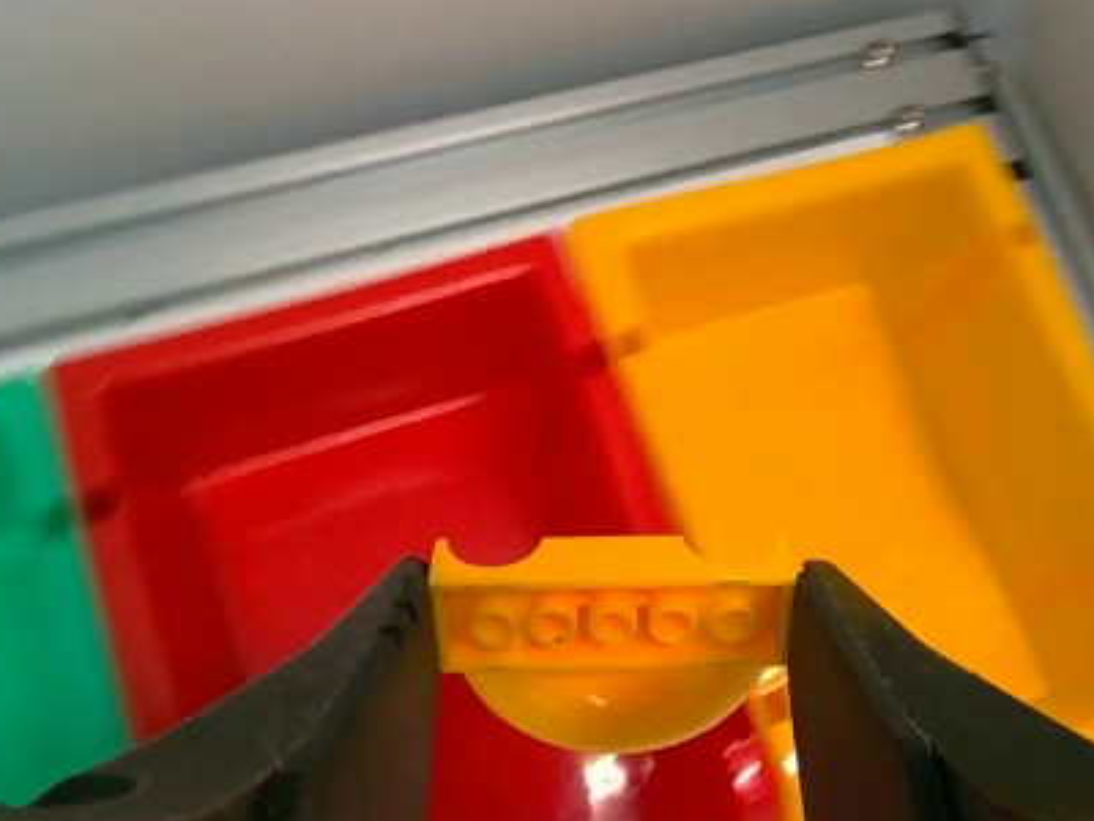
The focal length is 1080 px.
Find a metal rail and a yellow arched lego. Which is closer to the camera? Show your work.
Metal rail: pixel (562, 108), depth ≈ 38.4 cm
Yellow arched lego: pixel (605, 655), depth ≈ 13.7 cm
Depths: 13.7 < 38.4
Closer to the camera: yellow arched lego
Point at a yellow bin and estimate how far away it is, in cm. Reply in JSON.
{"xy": [892, 354], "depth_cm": 34.5}
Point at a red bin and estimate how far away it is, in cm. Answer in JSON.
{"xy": [343, 439], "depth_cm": 31.4}
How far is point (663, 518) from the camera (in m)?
0.25
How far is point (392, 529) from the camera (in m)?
0.31
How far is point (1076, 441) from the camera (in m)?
0.28
